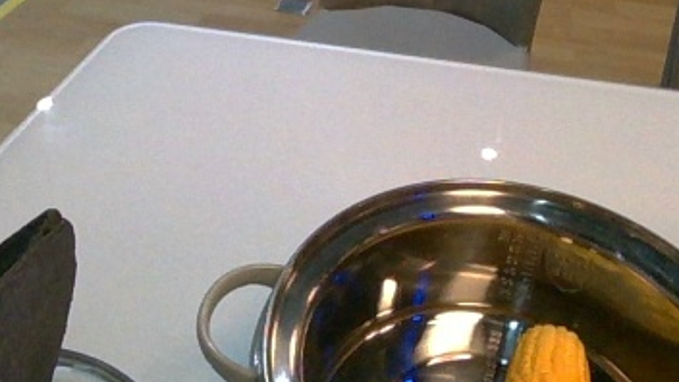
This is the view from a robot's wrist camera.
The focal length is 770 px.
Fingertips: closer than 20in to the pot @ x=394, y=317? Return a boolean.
true

